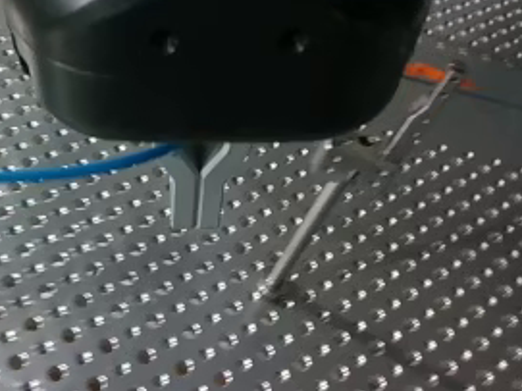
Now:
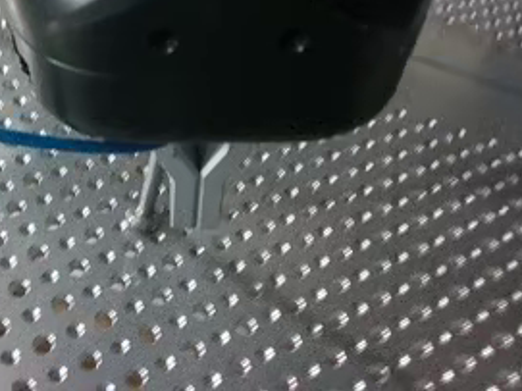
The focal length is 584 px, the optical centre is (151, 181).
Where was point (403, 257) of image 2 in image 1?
[428, 282]
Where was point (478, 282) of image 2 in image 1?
[492, 300]
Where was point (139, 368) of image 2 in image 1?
out of view
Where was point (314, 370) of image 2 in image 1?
out of view
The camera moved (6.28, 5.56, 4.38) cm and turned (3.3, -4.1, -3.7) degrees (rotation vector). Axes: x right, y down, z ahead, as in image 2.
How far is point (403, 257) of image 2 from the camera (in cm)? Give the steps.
Same point in image 1: (428, 282)
Lens distortion: small
Without the rotation = (428, 282) rotated by (-3.3, 4.1, 3.7) degrees = (476, 342)
Parallax in y = 342 - 257 = 85 px
Pixels from centre = 342 - 181 = 161 px
Depth = (focal length × move down - pixels from centre × move ahead) / parallax = (584 × 5.56 - 161 × 4.38) / 85 = (3247.04 - 705.18) / 85 = 2541.86 / 85 = 29.9 cm
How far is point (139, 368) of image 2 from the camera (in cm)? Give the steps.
Same point in image 1: out of view, so can't triangulate
Estimated depth ≈ 23.9 cm
